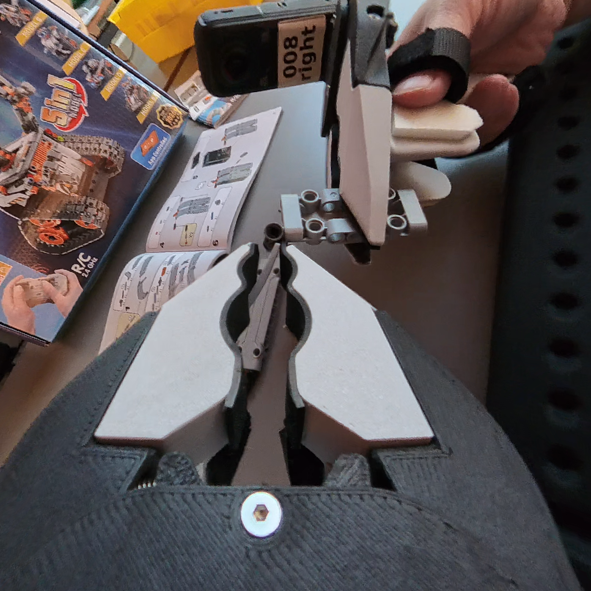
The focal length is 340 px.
Prompt: Figure out whether the surface at (341, 219) or the surface at (165, 195) is nearer the camera. Tell me briefly.
Response: The surface at (341, 219) sits closer.

Prompt: Distance, the surface at (578, 576) to the surface at (341, 219), in centimetres? Tell me briefly.
Response: That's roughly 14.7 cm.

Prompt: For this image, determine the depth of the surface at (59, 106). In centimetres, please. Tell me briefly.
Response: 33.7 cm from the camera.

Prompt: How far does the camera sit from the surface at (269, 362), in centimetres? Tell me briefly.
Response: The depth is 24.2 cm.

Prompt: Which has the lower depth value, the surface at (105, 313) or the surface at (401, 227)? Tell me briefly.
Response: The surface at (401, 227).

Prompt: Between the surface at (59, 106) and the surface at (401, 227), what's the distance, in centimetres? Tell me briefly.
Response: Approximately 39.9 cm.

Prompt: If I'm looking through this camera, how far away is the surface at (578, 576), in centimetres? Tell me briefly.
Response: That's 12.8 cm.

